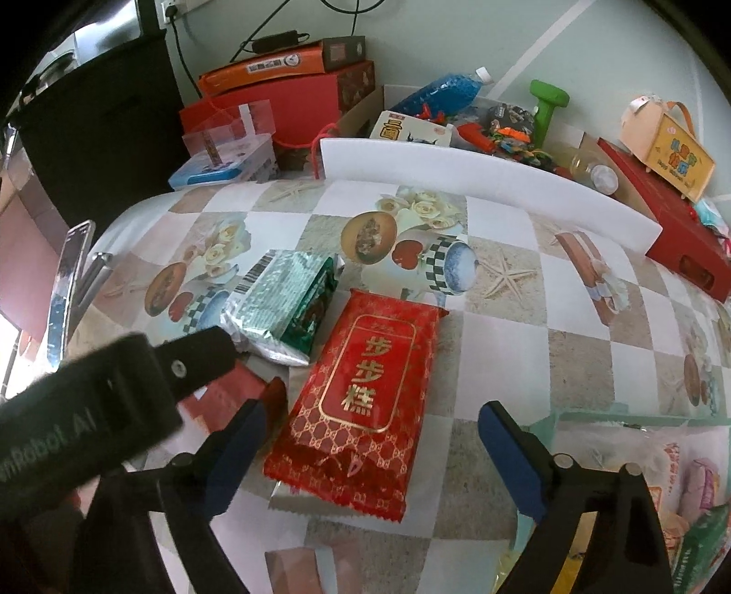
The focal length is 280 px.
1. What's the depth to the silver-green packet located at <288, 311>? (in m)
Estimated at 0.134 metres.
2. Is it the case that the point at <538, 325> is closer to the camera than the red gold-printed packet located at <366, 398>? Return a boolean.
False
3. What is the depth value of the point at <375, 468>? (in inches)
The depth is 3.9 inches.
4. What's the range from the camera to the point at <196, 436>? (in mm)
The depth is 134 millimetres.
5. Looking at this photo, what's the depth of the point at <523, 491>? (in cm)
The camera is 6.5 centimetres from the point at <523, 491>.
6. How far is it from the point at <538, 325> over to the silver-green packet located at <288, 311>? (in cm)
About 15.4 centimetres, straight-line.
